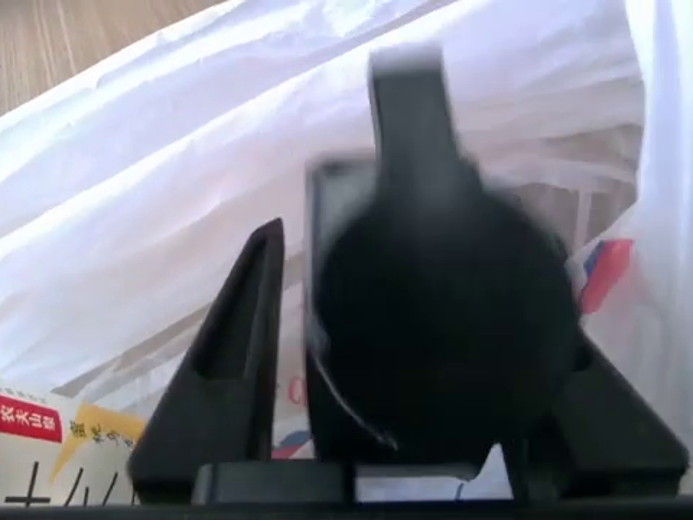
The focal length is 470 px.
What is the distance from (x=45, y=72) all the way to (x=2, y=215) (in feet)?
0.646

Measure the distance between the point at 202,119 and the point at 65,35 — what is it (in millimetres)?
245

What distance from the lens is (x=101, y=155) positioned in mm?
191

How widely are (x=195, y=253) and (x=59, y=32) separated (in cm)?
28.2

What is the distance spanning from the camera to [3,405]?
79mm

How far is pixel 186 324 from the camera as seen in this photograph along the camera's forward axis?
190 mm

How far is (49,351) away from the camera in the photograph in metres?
0.181

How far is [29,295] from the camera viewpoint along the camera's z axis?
187 mm

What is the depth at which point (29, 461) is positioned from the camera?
0.081 metres

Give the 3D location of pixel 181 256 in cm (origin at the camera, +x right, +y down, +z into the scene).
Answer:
(-6.9, -0.2, 19.5)

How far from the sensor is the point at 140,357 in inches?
7.19

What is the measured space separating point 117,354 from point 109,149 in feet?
0.276

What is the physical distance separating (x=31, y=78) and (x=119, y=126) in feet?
0.684

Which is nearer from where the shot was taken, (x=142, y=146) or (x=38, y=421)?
(x=38, y=421)

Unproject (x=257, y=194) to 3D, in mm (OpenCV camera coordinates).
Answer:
(-37, -27, 195)

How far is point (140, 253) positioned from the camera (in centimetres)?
19.1

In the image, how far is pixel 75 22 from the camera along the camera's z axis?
0.355 meters

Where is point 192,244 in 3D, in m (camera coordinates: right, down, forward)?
(-0.065, -0.006, 0.196)
